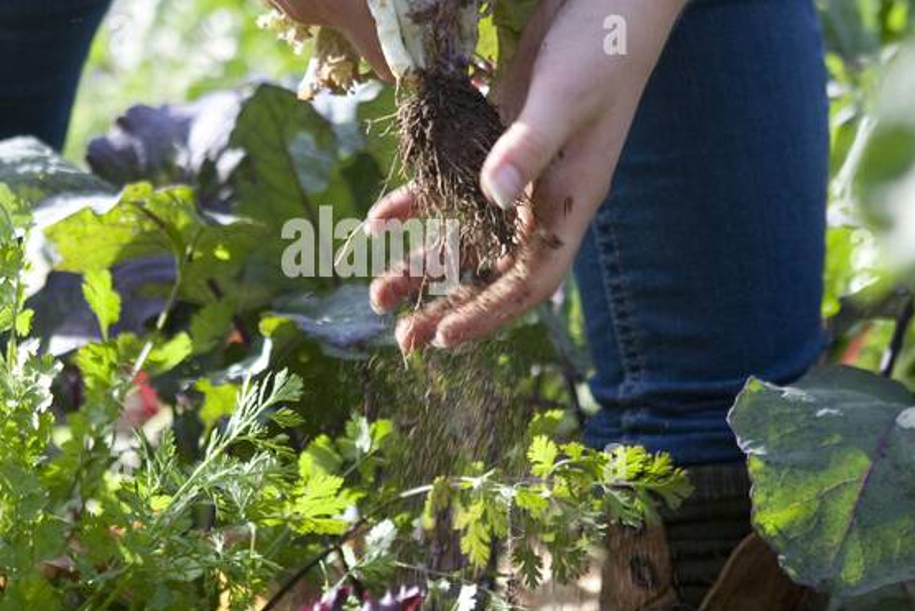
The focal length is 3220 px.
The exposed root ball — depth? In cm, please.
137 cm
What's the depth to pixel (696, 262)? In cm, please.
156 cm
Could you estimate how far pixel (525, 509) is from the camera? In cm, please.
137 cm
